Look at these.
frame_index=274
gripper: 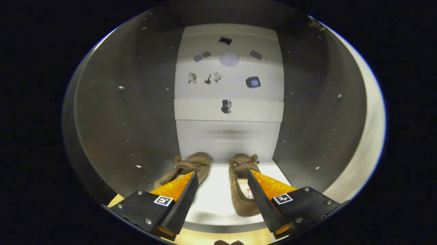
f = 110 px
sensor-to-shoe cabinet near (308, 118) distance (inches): 8
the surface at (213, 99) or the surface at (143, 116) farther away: surface at (213, 99)
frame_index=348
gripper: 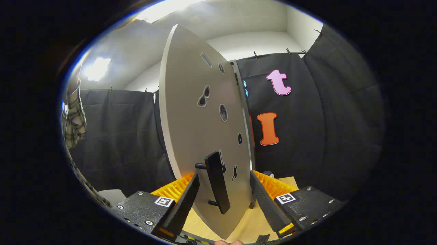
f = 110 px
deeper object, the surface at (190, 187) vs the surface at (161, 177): surface at (161, 177)
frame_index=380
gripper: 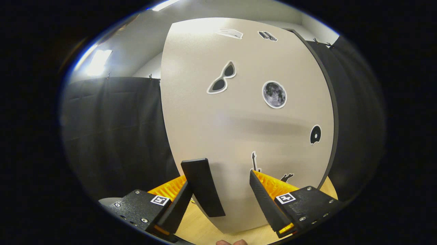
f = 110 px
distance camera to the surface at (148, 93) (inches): 38
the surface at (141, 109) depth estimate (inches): 34
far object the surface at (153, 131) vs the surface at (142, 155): surface at (153, 131)
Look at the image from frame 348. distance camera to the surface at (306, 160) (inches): 29
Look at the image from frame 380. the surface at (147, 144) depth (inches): 33
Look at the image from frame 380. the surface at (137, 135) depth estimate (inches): 31
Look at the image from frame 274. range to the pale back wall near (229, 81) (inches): 11
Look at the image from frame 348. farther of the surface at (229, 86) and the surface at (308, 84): surface at (308, 84)
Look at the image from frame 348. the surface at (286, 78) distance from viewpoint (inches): 31
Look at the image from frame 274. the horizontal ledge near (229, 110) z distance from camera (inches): 12
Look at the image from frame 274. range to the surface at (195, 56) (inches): 11
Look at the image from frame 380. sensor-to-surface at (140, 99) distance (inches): 34
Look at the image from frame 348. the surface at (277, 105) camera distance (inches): 33
